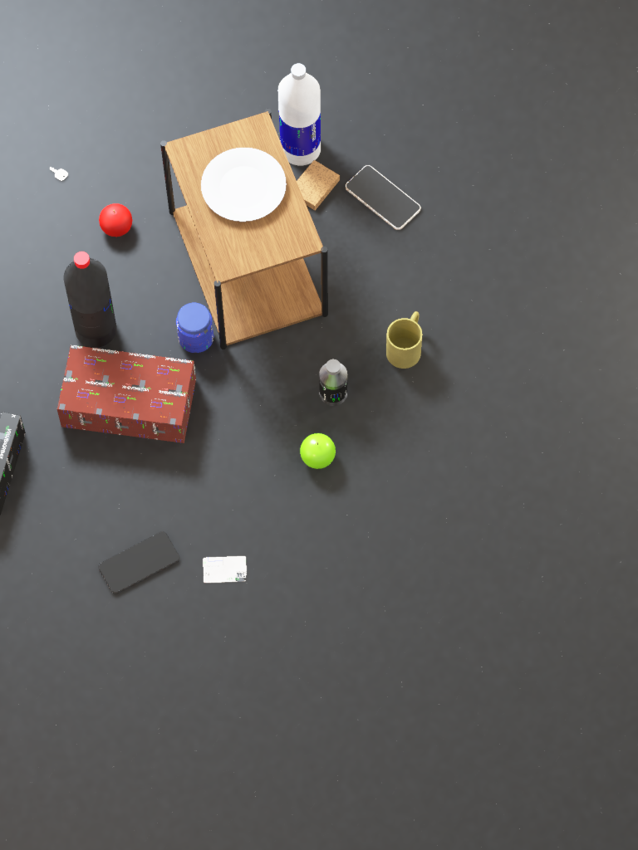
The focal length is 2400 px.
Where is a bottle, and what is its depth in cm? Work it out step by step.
Position in the image: (333, 383)
Opposite edges: (319, 382), (346, 382)
Apparent size = 346 − 319 = 27 px
True size ≈ 5.6 cm
Distance = focal length × true size ÷ apparent size = 2400 × 5.6 ÷ 27 = 497.8 cm
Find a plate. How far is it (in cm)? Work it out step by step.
Position in the image: (243, 184)
Opposite edges: (201, 184), (285, 184)
Apparent size = 285 − 201 = 84 px
True size ≈ 17.0 cm
Distance = focal length × true size ÷ apparent size = 2400 × 17.0 ÷ 84 = 485.7 cm
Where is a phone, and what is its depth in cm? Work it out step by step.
Position in the image: (383, 197)
Opposite edges: (372, 210), (393, 184)
Apparent size = √((393 − 372)² + (210 − 184)²) = 33 px
True size ≈ 7.6 cm
Distance = focal length × true size ÷ apparent size = 2400 × 7.6 ÷ 33 = 552.7 cm
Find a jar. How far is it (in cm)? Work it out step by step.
Position in the image: (194, 328)
Opposite edges: (177, 329), (212, 325)
Apparent size = √((212 − 177)² + (329 − 325)²) = 35 px
True size ≈ 7.4 cm
Distance = focal length × true size ÷ apparent size = 2400 × 7.4 ÷ 35 = 507.4 cm
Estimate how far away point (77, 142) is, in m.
5.244
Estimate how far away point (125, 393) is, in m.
4.894
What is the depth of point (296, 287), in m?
5.081
